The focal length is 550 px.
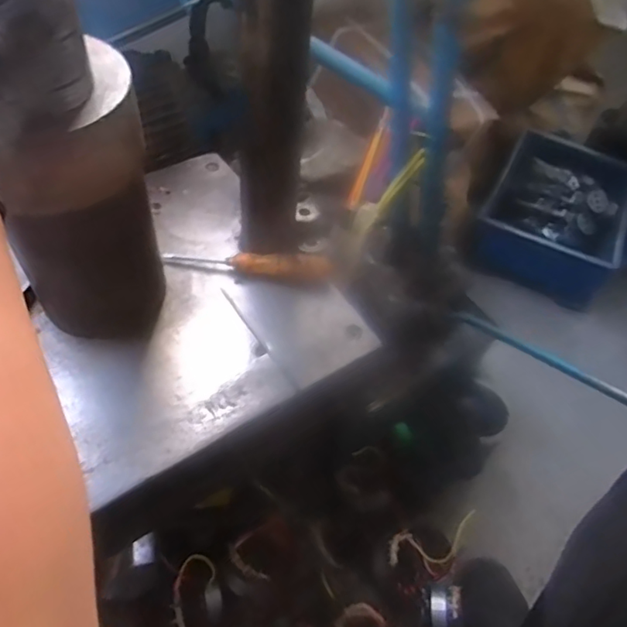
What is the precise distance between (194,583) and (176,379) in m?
0.325

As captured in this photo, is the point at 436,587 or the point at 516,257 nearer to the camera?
the point at 436,587

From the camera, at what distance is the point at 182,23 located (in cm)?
84.5

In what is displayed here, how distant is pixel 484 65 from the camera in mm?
1156

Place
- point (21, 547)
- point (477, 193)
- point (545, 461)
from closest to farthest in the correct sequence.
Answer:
point (21, 547) < point (545, 461) < point (477, 193)

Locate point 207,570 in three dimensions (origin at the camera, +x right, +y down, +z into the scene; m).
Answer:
(-0.139, 0.336, 0.713)

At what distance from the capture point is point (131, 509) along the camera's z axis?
0.750m

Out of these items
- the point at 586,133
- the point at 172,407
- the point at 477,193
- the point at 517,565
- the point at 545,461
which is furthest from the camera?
the point at 586,133

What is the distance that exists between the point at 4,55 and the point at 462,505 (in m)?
0.891

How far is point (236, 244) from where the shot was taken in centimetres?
66.1

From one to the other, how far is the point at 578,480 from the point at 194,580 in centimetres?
67.7

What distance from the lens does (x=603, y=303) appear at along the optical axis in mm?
1187

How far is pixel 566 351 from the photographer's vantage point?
121.8cm

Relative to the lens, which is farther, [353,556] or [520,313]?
[520,313]

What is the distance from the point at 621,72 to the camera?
1.263m

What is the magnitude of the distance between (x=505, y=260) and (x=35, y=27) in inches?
42.21

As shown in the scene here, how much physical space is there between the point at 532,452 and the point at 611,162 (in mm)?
729

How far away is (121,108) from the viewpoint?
409 millimetres

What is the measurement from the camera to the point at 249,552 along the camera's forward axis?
0.750 meters

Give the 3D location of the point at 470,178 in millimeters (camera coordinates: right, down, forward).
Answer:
(333, -287, 1159)

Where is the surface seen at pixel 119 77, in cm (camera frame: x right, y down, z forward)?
(-14.7, -17.9, 41.5)

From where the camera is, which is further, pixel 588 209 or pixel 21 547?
pixel 588 209

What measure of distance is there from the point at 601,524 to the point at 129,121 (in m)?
0.552
